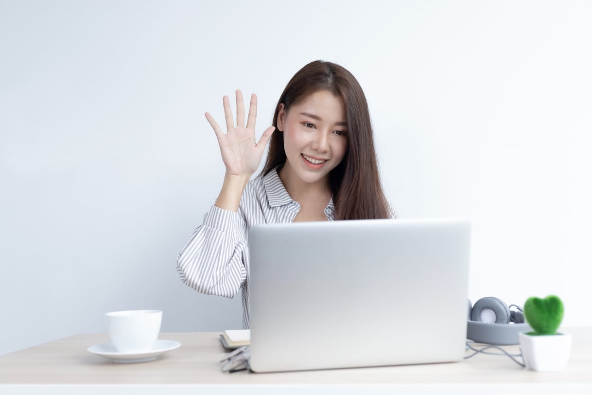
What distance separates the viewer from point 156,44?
2.21 meters

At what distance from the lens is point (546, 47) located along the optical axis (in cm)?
220

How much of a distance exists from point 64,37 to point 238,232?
1307mm

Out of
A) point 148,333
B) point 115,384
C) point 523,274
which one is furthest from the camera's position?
point 523,274

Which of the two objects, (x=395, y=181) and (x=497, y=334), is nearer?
(x=497, y=334)

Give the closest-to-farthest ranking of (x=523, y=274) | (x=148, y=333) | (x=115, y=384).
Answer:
(x=115, y=384) < (x=148, y=333) < (x=523, y=274)

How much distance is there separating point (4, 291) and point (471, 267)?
200 cm

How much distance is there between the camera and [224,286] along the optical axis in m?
1.48

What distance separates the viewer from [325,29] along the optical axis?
86.9 inches

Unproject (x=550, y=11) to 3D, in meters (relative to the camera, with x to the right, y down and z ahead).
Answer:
(1.09, -0.80, 2.21)

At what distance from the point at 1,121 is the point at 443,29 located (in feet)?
6.42

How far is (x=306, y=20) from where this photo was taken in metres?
2.21

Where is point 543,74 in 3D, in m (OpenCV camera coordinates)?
(1.06, -0.53, 2.20)

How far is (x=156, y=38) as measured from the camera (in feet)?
7.28

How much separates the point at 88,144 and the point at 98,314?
73 centimetres

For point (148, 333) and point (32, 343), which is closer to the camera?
point (148, 333)

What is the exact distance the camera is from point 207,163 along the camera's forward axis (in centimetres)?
220

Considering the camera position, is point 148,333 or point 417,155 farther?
point 417,155

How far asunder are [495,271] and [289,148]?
41.3 inches

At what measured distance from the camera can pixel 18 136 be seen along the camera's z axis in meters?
2.23

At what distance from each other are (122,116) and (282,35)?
2.52 feet

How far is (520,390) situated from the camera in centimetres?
68

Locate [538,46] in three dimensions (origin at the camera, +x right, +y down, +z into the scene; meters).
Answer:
(1.04, -0.65, 2.21)
